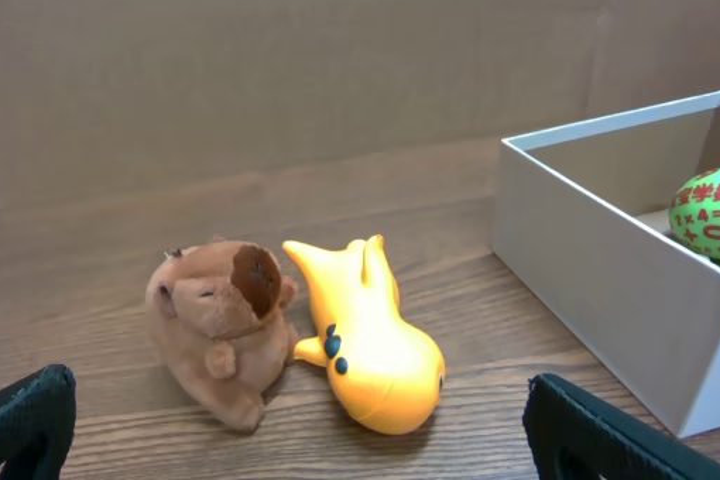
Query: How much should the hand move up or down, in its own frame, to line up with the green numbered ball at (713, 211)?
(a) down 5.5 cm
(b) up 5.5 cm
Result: (a) down 5.5 cm
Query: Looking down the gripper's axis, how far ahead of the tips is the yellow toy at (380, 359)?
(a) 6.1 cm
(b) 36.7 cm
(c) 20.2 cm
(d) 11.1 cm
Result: (d) 11.1 cm
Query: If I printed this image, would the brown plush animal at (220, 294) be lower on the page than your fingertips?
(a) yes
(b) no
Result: (b) no
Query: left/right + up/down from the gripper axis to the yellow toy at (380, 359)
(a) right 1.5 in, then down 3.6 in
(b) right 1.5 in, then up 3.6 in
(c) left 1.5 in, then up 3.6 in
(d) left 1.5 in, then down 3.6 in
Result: (a) right 1.5 in, then down 3.6 in
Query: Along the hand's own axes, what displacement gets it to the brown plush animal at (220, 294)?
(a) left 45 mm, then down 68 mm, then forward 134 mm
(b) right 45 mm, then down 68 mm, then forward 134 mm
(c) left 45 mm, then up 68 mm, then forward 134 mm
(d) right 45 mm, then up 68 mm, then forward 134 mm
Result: (a) left 45 mm, then down 68 mm, then forward 134 mm
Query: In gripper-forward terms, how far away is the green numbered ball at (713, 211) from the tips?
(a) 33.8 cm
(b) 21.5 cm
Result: (b) 21.5 cm
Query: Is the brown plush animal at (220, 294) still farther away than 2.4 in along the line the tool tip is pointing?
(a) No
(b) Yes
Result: (b) Yes
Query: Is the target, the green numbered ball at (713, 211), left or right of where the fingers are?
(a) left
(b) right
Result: (b) right
